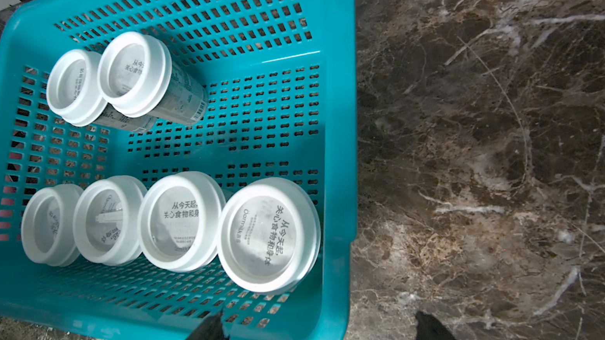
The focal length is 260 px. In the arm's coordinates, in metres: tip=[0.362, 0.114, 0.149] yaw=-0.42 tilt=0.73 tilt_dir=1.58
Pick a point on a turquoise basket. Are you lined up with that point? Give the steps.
Turquoise basket: at (246, 5)
Spot straight below the gripper: (340, 302)
Offset right in the picture ≈ -0.095 m
Offset up in the picture ≈ 0.213 m
Picture right, in the arm's axes = (cos(yaw), sin(yaw)) = (cos(-0.42), sin(-0.42)) = (0.913, -0.408)
Picture up, in the arm's axes = (-sin(yaw), cos(yaw)) = (0.408, 0.913)
Move = offset right × picture right + offset up × picture up = -0.095 × (0.913, -0.408) + 0.213 × (0.408, 0.913) = (0.000, 0.233) m
Goal = tip + move = (0.362, 0.114) + (0.000, 0.233) = (0.362, 0.347) m
Distance to move = √(0.000² + 0.233²) = 0.233 m
Lined up (within 0.02 m)? 0.233 ≥ 0.02, so no
